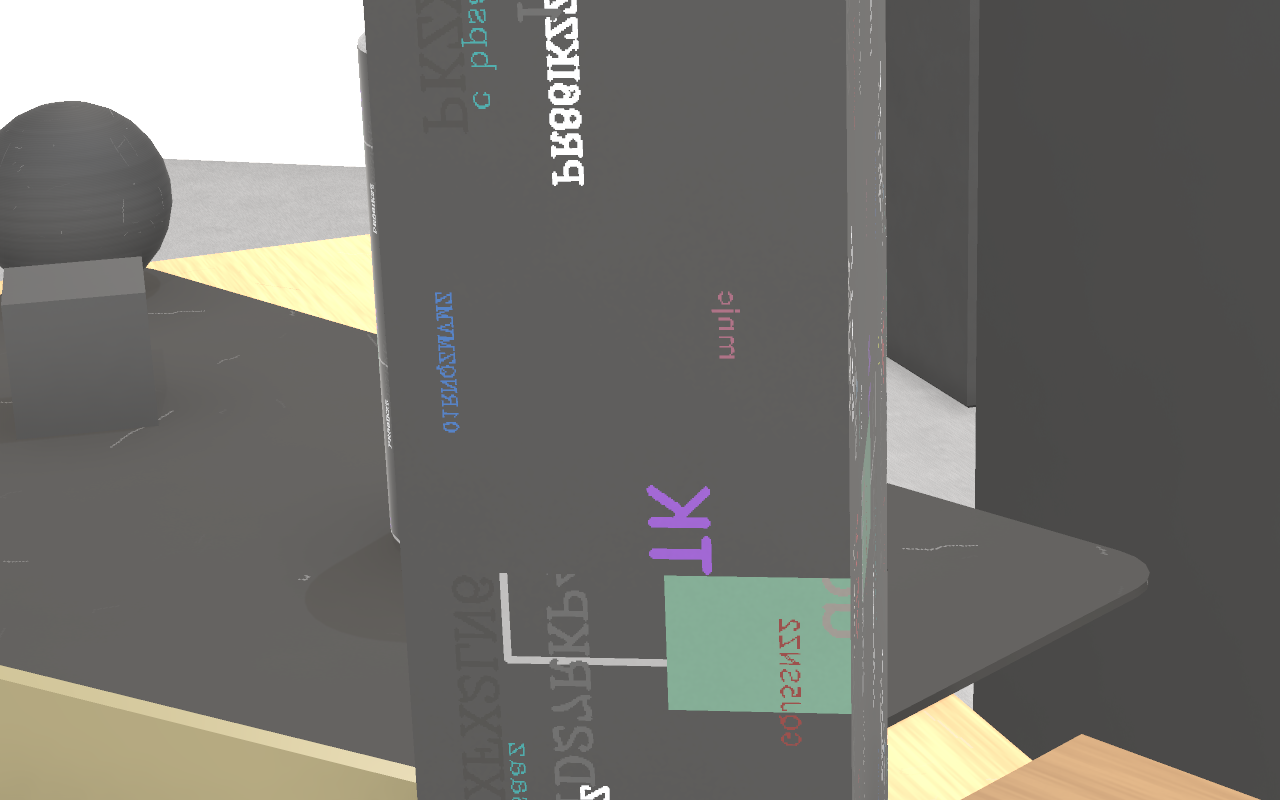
Prompt: Give the depth of pixel (744, 345) relative to the camera. (in centimeters) Answer in a sentence.
Response: It's 32.2 centimeters away.

Prompt: hey which is further back, pixel (739, 108) or the ball @ (79, 187)
Answer in a sentence.
Response: The more distant is the ball @ (79, 187).

Prompt: Is pixel (1066, 739) in excess of 50 centimeters from the lens? Write 1 for yes and 0 for no.
Response: 1

Prompt: Depth check: is pixel (711, 723) in front of pixel (378, 328) from the camera's point of view? Write 1 for yes and 0 for no.
Response: 1

Prompt: How much distance separates the camera from pixel (470, 236)? (in centimeters) Tell me briefly.
Response: Maybe 32.2 centimeters.

Prompt: Pixel (548, 437) is how far from the camera? (in centimeters) Tell me briefly.
Response: Approximately 32.9 centimeters.

